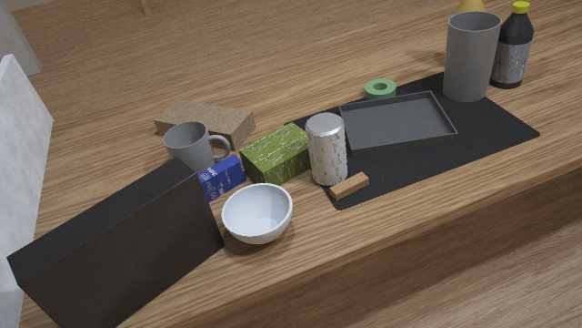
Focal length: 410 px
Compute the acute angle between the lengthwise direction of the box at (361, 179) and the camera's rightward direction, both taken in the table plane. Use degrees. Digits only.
28

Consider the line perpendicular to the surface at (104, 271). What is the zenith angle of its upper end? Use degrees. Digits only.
90

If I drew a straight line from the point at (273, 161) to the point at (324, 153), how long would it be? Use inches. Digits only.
4

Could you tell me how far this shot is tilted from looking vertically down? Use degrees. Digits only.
50

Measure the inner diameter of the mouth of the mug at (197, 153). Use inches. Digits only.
3

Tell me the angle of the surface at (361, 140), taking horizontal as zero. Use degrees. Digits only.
0

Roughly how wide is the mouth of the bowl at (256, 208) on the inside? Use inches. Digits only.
4

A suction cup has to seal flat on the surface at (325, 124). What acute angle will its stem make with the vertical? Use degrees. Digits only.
0

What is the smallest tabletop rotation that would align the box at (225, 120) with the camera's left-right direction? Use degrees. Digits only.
26

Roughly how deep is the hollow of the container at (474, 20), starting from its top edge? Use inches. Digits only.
6

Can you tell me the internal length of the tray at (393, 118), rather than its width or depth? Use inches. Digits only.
8

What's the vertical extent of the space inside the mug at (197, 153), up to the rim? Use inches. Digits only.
3

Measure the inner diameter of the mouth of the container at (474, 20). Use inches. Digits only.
4

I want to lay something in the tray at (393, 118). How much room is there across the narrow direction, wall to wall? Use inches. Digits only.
6

